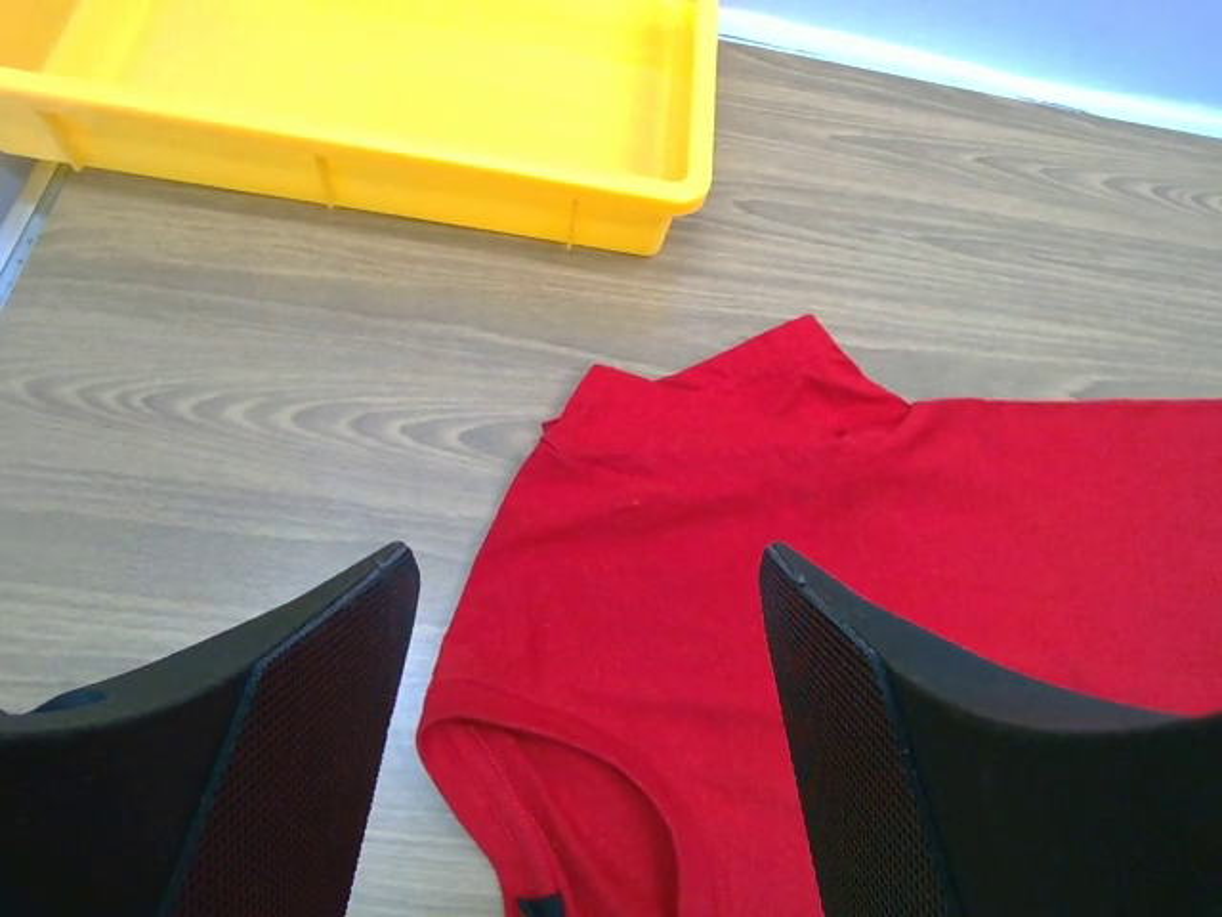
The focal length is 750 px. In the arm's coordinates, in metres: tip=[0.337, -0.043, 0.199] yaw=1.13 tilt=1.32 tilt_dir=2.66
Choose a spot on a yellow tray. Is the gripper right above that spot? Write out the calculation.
Yellow tray: at (548, 119)
Spot straight below the gripper: (537, 697)
Error right in the image ≈ -0.007 m
Error up in the image ≈ 0.329 m
Image right, in the arm's axes = (cos(yaw), sin(yaw)) = (cos(1.13), sin(1.13)) = (0.427, 0.904)
Image up, in the arm's axes = (-sin(yaw), cos(yaw)) = (-0.904, 0.427)
Move = error right × image right + error up × image up = -0.007 × (0.427, 0.904) + 0.329 × (-0.904, 0.427) = (-0.300, 0.134) m
New position = tip + move = (0.337, -0.043) + (-0.300, 0.134) = (0.037, 0.091) m
Distance to move = √((-0.300)² + 0.134²) = 0.329 m
Lined up (within 0.02 m)? 0.329 ≥ 0.02, so no
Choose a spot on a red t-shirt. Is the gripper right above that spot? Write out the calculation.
Red t-shirt: at (604, 736)
Spot straight below the gripper: (537, 697)
Error right in the image ≈ 0.028 m
Error up in the image ≈ -0.015 m
Image right, in the arm's axes = (cos(yaw), sin(yaw)) = (cos(1.13), sin(1.13)) = (0.427, 0.904)
Image up, in the arm's axes = (-sin(yaw), cos(yaw)) = (-0.904, 0.427)
Move = error right × image right + error up × image up = 0.028 × (0.427, 0.904) + (-0.015) × (-0.904, 0.427) = (0.026, 0.019) m
New position = tip + move = (0.337, -0.043) + (0.026, 0.019) = (0.363, -0.024) m
Distance to move = √(0.026² + 0.019²) = 0.032 m
Lined up (within 0.02 m)? 0.032 ≥ 0.02, so no
